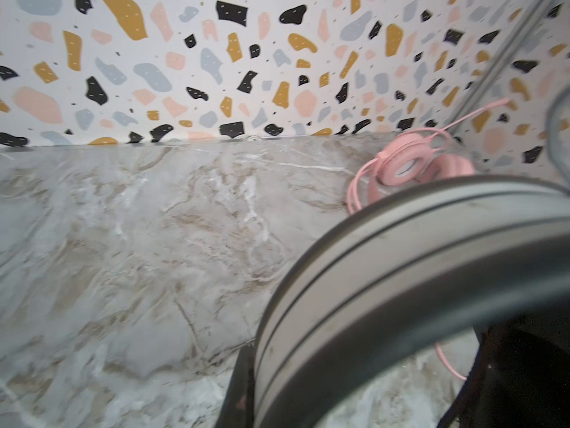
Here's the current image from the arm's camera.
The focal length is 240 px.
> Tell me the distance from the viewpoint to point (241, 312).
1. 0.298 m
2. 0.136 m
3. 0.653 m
1. 0.298 m
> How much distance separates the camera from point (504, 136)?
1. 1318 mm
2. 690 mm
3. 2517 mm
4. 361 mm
2. 690 mm
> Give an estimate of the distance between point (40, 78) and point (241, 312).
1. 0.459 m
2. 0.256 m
1. 0.459 m
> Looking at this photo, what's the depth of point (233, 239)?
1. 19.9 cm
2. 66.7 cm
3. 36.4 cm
3. 36.4 cm
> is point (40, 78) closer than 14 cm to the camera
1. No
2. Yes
1. No
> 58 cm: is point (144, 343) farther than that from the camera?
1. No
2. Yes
1. No
